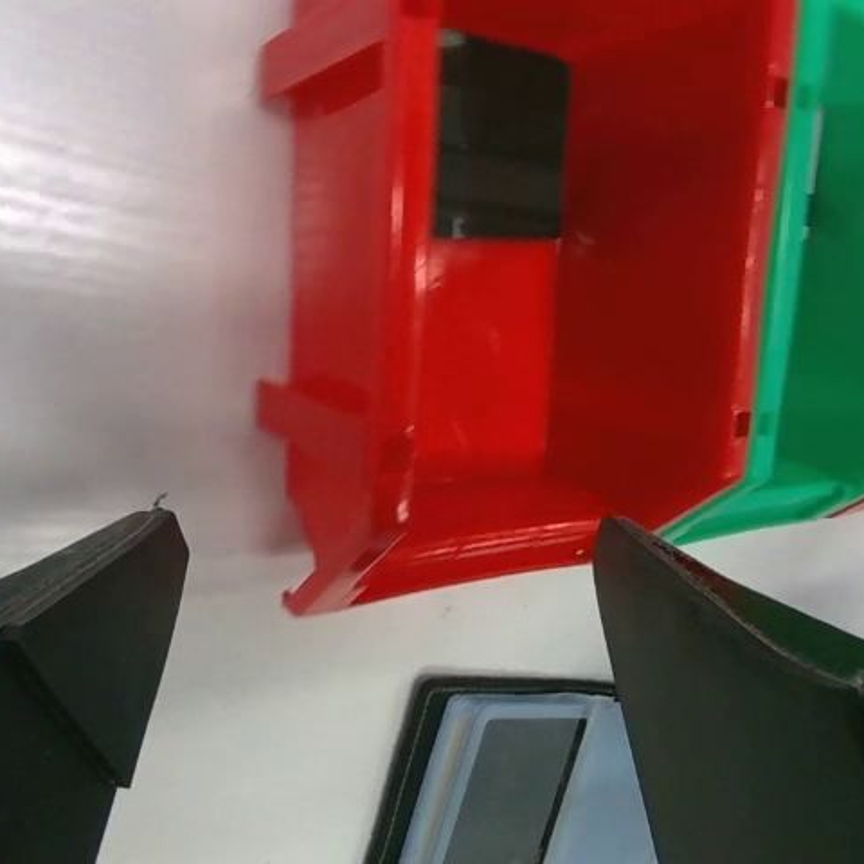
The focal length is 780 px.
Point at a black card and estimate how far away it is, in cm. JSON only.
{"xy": [501, 134], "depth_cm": 24.4}
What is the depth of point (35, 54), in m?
0.185
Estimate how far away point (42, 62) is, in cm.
18.5
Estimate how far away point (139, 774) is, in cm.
23.0
